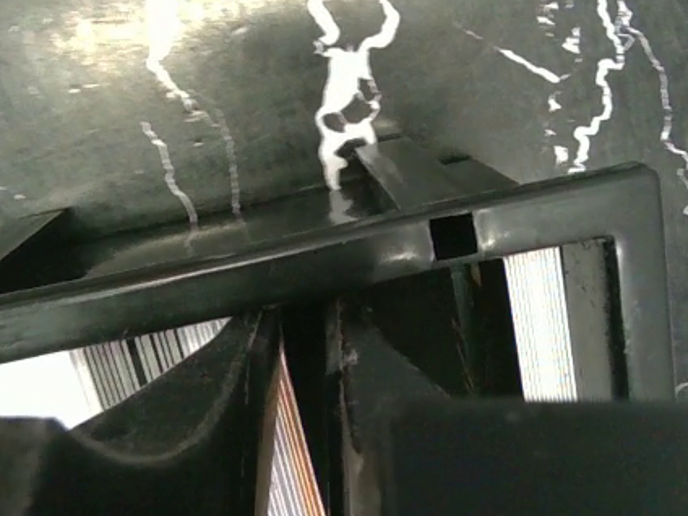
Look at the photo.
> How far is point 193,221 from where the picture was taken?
Approximately 18.4 centimeters.
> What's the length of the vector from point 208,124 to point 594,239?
Around 10.4 centimeters, point to point.
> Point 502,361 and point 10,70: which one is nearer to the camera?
Point 502,361 is closer to the camera.
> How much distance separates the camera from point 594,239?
Somewhere near 11.3 centimeters.
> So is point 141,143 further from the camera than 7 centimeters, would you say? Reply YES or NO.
YES
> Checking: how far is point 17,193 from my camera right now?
It's about 17.8 centimeters away.
